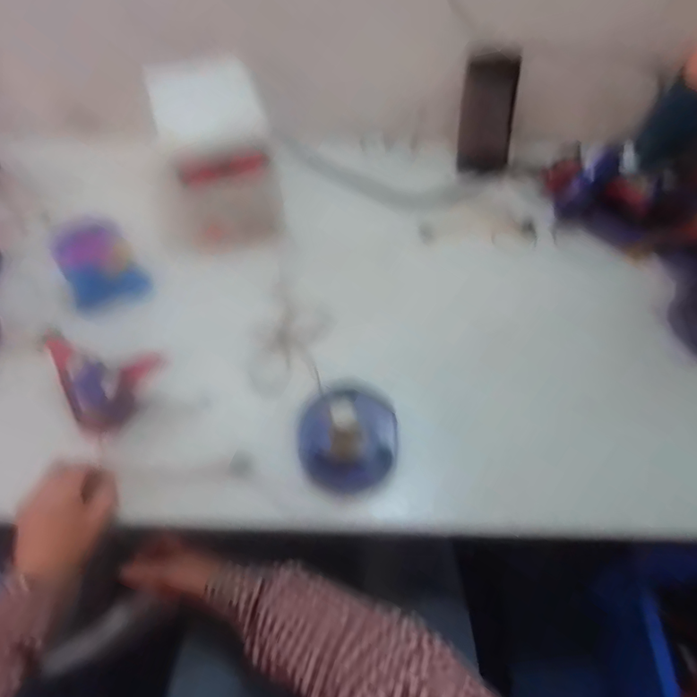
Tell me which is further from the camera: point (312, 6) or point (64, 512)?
point (312, 6)

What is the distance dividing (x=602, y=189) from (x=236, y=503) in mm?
626

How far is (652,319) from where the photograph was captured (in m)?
0.646

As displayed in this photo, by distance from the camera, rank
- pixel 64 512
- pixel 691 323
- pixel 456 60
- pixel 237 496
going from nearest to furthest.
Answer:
pixel 64 512
pixel 237 496
pixel 691 323
pixel 456 60

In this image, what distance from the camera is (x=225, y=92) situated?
26.85 inches

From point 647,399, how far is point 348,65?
22.47 inches

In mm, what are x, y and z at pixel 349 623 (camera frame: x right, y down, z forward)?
(1, 241, 449)

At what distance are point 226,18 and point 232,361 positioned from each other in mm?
424

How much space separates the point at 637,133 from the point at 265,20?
1.860ft

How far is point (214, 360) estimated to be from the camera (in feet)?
2.030

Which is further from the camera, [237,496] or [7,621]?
[237,496]

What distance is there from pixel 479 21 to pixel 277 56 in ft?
0.866

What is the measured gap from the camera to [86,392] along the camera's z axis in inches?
21.71

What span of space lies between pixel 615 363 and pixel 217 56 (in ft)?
2.112

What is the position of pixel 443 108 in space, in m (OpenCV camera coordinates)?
(0.134, -0.340, 0.728)

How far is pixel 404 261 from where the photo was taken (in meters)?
0.700

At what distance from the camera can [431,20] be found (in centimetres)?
65.8

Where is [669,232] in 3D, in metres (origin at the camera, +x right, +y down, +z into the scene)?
(0.414, -0.149, 0.660)

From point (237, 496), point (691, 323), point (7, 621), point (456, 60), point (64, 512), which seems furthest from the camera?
point (456, 60)

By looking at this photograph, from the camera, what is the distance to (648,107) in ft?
2.427

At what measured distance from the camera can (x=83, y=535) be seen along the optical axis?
476 mm

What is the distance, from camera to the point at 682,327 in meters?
0.616
